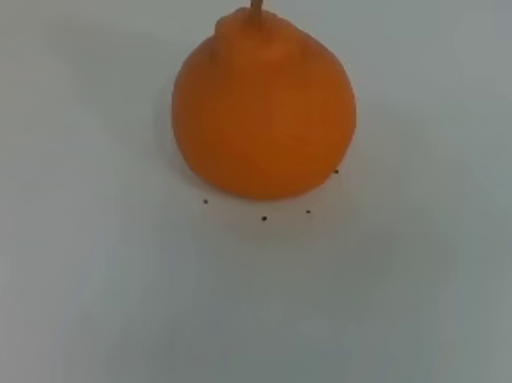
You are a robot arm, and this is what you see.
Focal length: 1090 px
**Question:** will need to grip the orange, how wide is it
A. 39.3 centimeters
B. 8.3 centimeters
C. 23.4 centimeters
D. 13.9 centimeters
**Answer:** B. 8.3 centimeters

